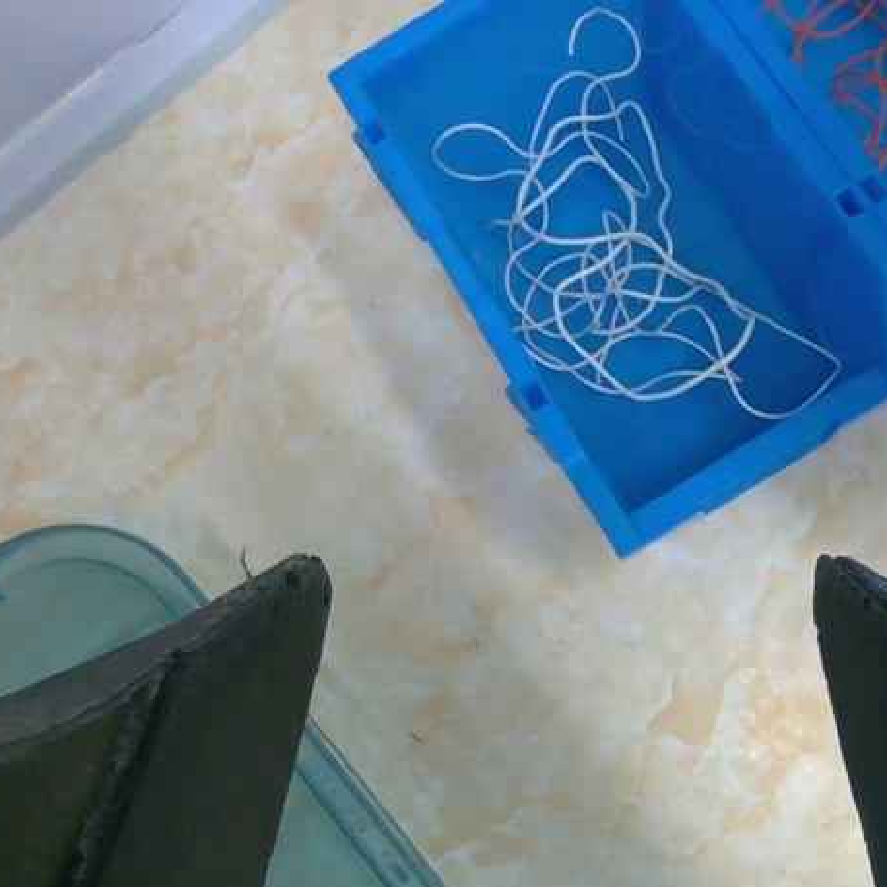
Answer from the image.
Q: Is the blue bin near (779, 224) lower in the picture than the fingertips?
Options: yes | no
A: no
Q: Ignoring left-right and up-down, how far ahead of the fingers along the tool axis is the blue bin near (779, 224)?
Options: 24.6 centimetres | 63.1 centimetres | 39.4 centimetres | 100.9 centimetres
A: 24.6 centimetres
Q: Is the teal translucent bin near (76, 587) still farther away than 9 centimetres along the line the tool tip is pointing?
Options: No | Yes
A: Yes
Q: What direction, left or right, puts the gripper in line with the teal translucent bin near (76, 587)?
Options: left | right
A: left
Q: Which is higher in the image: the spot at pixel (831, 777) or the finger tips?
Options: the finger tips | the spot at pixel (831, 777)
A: the finger tips
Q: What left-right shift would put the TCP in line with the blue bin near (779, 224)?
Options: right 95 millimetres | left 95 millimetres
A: right 95 millimetres
